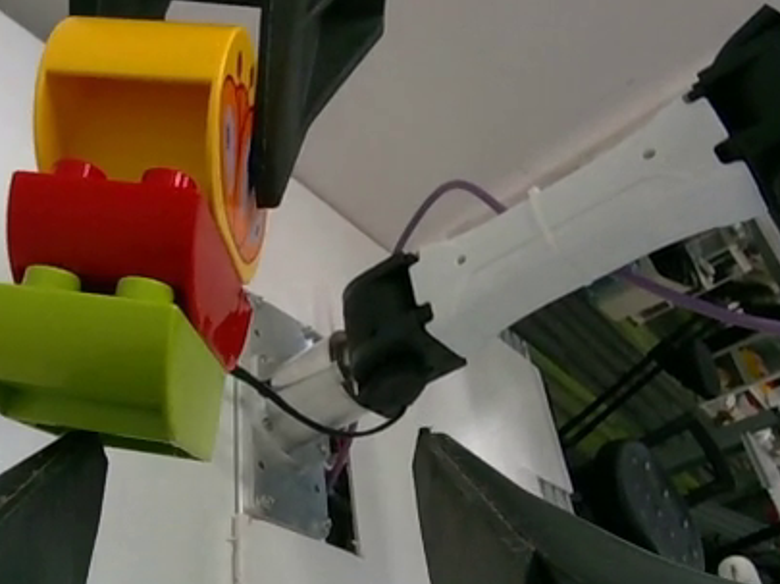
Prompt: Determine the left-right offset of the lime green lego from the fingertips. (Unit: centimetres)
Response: 1.9 to the left

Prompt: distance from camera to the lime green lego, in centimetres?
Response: 11.5

